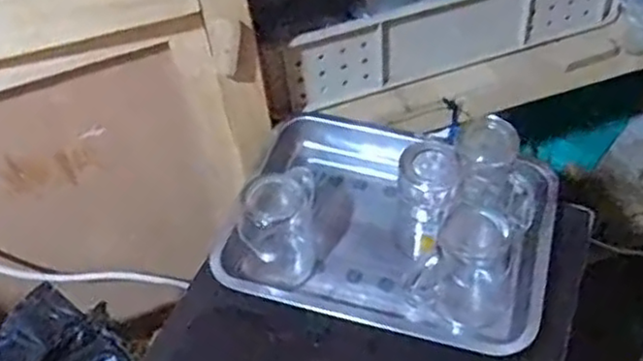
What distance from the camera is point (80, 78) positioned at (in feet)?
2.644

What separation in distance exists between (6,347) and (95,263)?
280 millimetres

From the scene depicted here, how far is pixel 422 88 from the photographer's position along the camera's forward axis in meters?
0.991

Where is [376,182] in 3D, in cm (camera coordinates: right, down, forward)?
(6.8, 0.0, 84.3)

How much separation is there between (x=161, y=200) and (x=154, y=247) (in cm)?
9.0

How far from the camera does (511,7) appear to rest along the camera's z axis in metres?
0.989

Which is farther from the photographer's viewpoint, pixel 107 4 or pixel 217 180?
pixel 217 180

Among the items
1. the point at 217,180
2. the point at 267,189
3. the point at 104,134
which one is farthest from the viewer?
the point at 217,180

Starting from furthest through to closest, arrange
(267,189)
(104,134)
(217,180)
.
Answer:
(217,180) → (104,134) → (267,189)

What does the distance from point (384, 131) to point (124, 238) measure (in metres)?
0.412

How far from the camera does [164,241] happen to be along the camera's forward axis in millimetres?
1035

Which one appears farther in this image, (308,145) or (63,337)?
(308,145)

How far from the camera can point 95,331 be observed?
78.3cm

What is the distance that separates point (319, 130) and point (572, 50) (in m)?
0.442

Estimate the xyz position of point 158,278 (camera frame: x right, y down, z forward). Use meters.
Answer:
(-0.242, 0.143, 1.060)

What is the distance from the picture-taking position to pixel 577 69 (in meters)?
1.049

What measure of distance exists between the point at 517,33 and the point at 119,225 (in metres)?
0.651

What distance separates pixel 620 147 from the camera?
5.190 feet

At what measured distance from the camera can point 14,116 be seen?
817mm

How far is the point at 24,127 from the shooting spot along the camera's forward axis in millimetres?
832

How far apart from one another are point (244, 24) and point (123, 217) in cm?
36.3

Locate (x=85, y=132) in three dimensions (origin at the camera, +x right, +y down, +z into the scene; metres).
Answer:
(-0.291, -0.062, 0.866)

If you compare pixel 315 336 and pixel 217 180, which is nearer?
pixel 315 336
